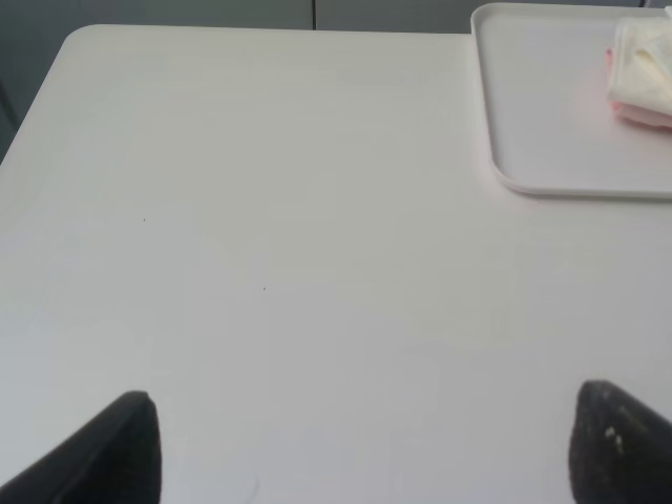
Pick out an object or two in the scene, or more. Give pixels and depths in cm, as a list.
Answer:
- tray (546,158): 53.8 cm
- towels (641,79): 53.1 cm

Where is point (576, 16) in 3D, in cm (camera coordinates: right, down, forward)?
(25.1, -24.1, 67.0)

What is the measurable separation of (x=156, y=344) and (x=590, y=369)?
0.915ft

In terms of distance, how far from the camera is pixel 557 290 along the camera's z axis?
0.452 m

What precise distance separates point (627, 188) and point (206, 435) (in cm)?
37.6

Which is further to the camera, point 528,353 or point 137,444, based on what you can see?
point 528,353

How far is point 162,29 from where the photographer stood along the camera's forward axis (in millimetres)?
643

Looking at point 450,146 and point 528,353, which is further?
point 450,146

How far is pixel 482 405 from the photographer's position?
15.50 inches

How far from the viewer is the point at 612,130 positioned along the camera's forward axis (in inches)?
22.15

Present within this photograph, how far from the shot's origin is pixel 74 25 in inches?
29.63

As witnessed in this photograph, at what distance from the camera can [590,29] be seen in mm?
665

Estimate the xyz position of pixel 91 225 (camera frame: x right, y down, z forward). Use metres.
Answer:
(-0.180, -0.017, 0.477)

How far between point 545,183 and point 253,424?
30.2 cm

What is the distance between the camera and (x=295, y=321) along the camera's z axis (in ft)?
1.405

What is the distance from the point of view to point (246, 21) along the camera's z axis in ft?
2.389

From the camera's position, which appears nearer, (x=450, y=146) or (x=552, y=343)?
(x=552, y=343)

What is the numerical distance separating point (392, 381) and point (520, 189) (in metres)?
0.202
